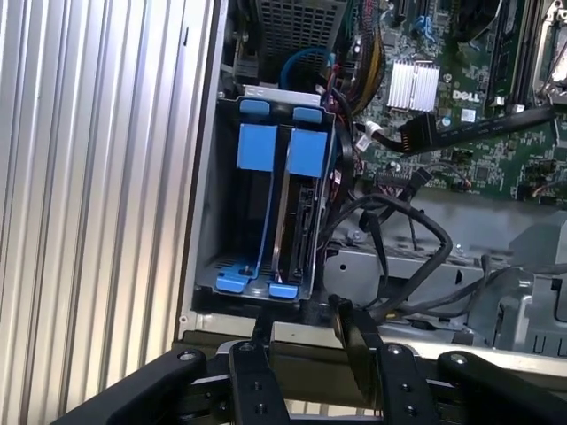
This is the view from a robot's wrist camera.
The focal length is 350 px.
Tell me the distance from the camera to the point at (221, 101). (Unit: centimeters) Reply in plain English.
I'd estimate 20.0 centimetres.

If I drew a straight line from the point at (510, 309) to the point at (221, 101), how long would it be in centimeters? Reply in plain English.
About 21.6 centimetres apart.

Quick one: depth of the point at (176, 391) in centimeters? Reply in plain English.
Roughly 9.7 centimetres from the viewpoint.

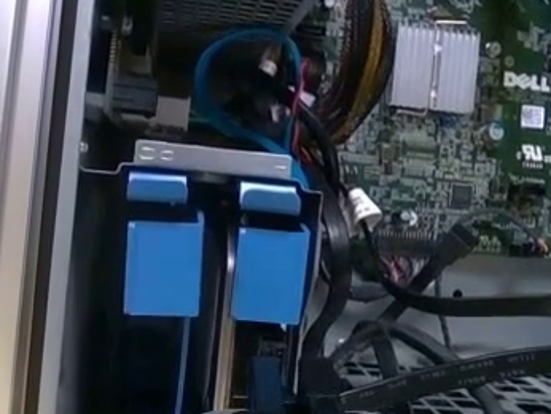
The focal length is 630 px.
Tell me the distance from the camera to the disk seen at (269, 268). (Unit: centimeters) Reply in plain English.
I'd estimate 17.7 centimetres.

If I drew a straight line from the disk seen at (269, 268) to the point at (51, 69), how long would it be in centimeters? Reply in plain English.
About 20.0 centimetres apart.

Quick one: depth of the point at (51, 69) in centimeters? Reply in plain English.
Roughly 31.6 centimetres from the viewpoint.

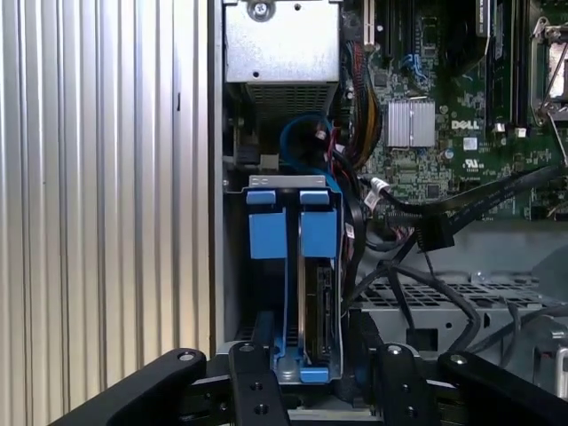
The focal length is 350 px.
Tell me the distance from the camera to the motherboard seen at (444, 132). (Unit: centimeters) Reply in plain English.
I'd estimate 33.2 centimetres.

If I drew a straight line from the motherboard seen at (444, 132) to the point at (506, 145), how long would it be in centimeters? Reply in plain English.
About 6.1 centimetres apart.

Quick one: depth of the disk seen at (317, 302) in centimeters? Reply in plain English.
Roughly 20.8 centimetres from the viewpoint.

